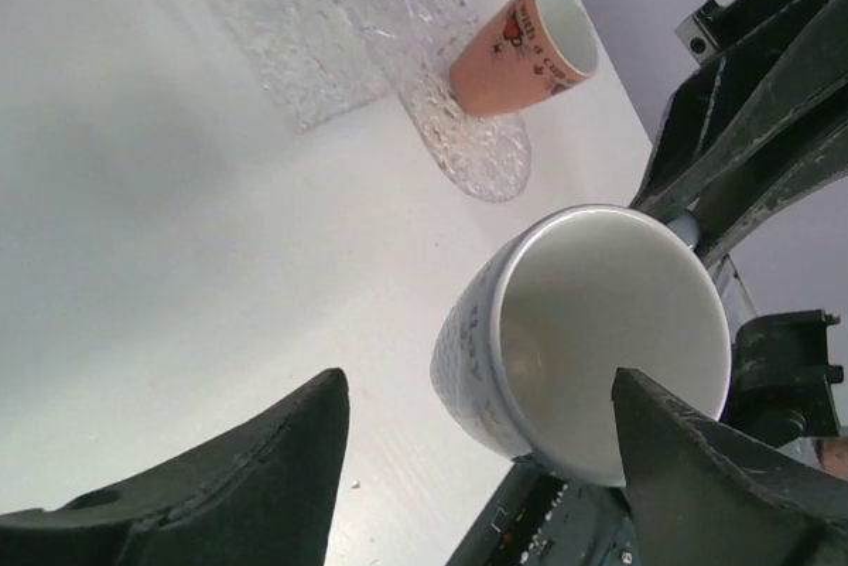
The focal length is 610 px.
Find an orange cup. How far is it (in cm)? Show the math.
Pixel: (527, 58)
Edges: (461, 106), (582, 12)
Size in the image = sqrt((582 - 461)**2 + (106 - 12)**2) = 153 px
Real size ~ 10.2 cm
Distance from the camera = focal length * real size / size in the image = 610 * 10.2 / 153 = 40.7 cm
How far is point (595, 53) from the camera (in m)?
0.41
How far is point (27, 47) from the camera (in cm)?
23.8
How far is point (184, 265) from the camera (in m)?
0.26
